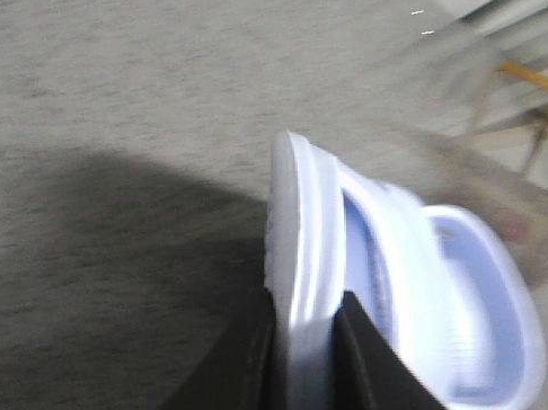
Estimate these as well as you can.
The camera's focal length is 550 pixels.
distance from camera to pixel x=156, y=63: 28.2cm
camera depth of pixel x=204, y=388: 7.8cm
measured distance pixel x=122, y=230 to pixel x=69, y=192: 2.6cm
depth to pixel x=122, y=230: 23.5cm
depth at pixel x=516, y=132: 85.7cm
